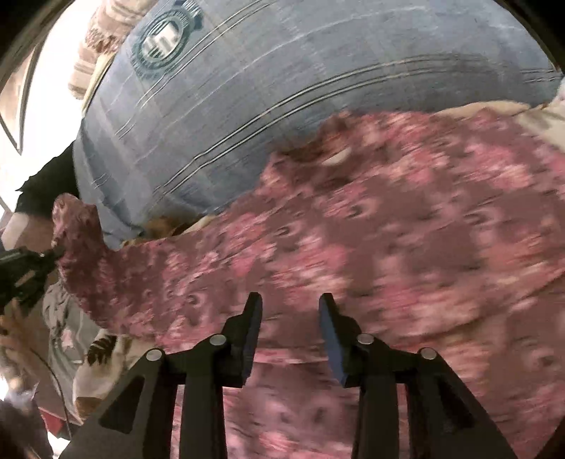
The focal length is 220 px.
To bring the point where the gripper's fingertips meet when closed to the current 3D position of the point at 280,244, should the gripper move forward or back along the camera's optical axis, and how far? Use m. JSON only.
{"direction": "forward", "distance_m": 0.059}

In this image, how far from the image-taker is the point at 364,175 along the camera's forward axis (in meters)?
0.183

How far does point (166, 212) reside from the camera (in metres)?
0.341

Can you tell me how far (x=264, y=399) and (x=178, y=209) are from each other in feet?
1.048

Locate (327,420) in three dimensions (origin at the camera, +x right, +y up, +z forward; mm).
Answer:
(21, -88, 79)

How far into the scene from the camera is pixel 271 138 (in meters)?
0.238

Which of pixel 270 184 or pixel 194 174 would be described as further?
pixel 194 174

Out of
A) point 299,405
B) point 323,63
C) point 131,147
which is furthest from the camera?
point 131,147

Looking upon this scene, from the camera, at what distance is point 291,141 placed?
0.234m

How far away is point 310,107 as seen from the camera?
8.10 inches

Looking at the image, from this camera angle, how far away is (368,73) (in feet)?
0.542

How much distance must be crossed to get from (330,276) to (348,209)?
2.41 inches

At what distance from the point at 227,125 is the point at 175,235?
0.200 m

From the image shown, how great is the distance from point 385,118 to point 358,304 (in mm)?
180

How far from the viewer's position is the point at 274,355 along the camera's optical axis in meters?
0.122

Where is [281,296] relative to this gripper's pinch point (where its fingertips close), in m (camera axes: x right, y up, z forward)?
(-0.004, -0.002, 0.022)

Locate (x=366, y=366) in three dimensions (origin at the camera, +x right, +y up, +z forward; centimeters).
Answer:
(2.8, -4.4, 6.4)

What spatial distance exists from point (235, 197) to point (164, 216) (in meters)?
0.154

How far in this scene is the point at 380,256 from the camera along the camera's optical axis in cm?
12.7

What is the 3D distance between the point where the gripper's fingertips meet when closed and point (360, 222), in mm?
78

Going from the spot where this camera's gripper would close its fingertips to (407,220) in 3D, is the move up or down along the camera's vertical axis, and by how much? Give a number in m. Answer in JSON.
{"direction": "up", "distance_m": 0.051}

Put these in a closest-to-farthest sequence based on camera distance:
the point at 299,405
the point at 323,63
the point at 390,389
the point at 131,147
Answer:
the point at 390,389
the point at 299,405
the point at 323,63
the point at 131,147

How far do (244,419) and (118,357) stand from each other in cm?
31.1

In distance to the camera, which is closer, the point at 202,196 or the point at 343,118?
the point at 343,118

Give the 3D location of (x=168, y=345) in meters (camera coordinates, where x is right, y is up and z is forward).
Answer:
(-0.117, -0.103, 0.177)

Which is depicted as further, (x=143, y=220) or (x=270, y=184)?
(x=143, y=220)

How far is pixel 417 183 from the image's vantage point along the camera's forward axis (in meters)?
0.143
